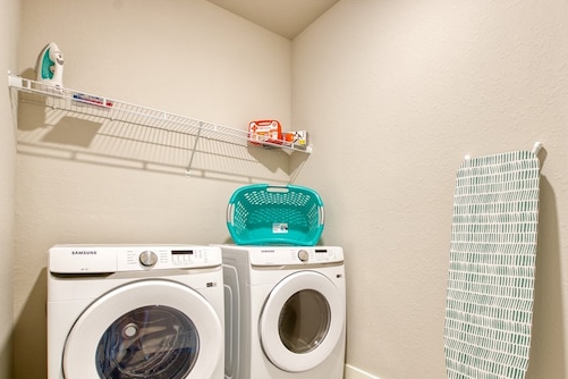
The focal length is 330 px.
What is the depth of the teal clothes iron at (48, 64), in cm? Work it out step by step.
Edge pixels: (52, 41), (49, 85)
Actual size across the line of sight ≈ 19.6 cm
Apparent size = √((52 - 49)² + (85 - 41)²) = 44 px
Distance from the camera = focal length · actual size / apparent size = 330 · 19.6 / 44 = 147.0 cm
